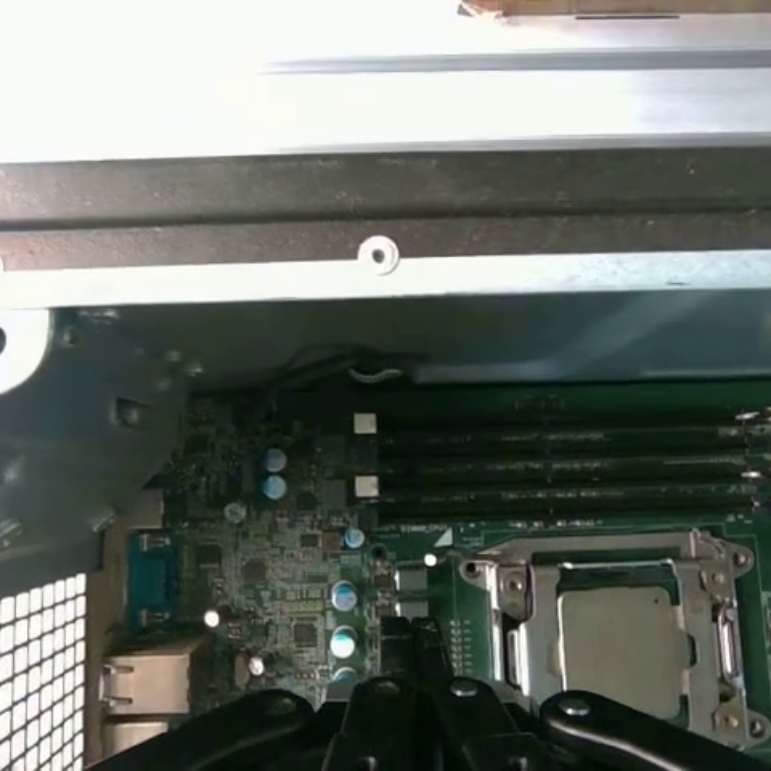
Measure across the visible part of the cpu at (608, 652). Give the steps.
Physical size ≈ 4.4 cm
Endpoints: (561, 652), (689, 652)
Size in pixels = 689 − 561 = 128 px
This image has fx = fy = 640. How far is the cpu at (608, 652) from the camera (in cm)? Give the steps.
Depth = focal length × physical size / size in pixels = 640 × 4.4 / 128 = 22.0 cm
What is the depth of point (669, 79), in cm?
26.8
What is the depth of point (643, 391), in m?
0.23
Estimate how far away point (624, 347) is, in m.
0.18
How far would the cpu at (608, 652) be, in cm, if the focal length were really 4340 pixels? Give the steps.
Depth = focal length × physical size / size in pixels = 4340 × 4.4 / 128 = 149.2 cm
